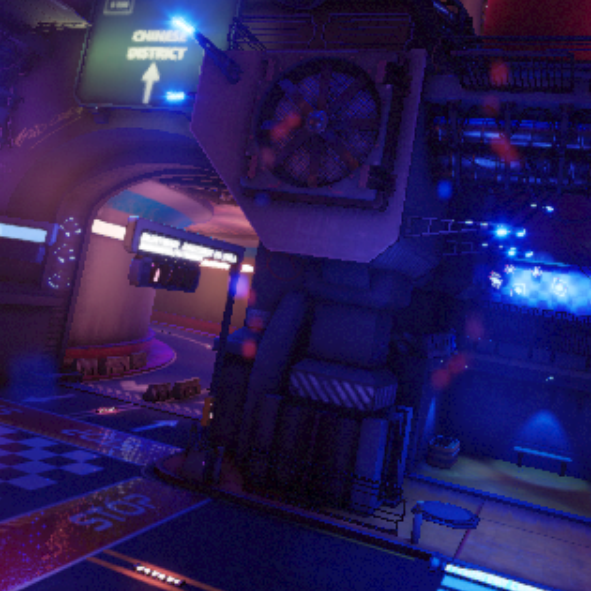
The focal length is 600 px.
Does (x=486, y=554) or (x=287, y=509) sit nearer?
(x=486, y=554)

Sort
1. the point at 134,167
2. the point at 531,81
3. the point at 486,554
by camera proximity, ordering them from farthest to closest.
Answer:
the point at 134,167, the point at 486,554, the point at 531,81

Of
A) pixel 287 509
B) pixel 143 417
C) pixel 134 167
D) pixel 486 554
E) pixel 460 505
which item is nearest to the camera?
pixel 486 554

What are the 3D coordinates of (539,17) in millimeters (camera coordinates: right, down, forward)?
(15159, -17274, 34182)

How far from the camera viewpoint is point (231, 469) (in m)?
20.9

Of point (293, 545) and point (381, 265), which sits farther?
point (381, 265)

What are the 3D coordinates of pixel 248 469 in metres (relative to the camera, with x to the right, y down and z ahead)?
(-1.42, 5.66, 21.07)

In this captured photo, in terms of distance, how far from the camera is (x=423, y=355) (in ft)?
77.4

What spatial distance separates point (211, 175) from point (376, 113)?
15595 millimetres

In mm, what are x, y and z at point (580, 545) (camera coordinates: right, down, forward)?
(8623, 7367, 18104)

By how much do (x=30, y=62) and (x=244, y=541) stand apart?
24.4 m

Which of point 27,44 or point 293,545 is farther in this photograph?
point 27,44

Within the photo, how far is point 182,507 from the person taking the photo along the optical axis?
1758cm

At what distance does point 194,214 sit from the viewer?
4362 centimetres

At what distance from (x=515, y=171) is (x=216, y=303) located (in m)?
57.5

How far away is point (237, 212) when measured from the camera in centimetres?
4984

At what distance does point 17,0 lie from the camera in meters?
24.0

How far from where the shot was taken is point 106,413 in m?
27.0

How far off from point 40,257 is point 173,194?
496 inches

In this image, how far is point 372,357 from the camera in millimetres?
19375

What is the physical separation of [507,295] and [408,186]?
779 inches

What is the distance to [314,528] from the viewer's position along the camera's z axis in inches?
682

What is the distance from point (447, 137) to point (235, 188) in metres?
6.50
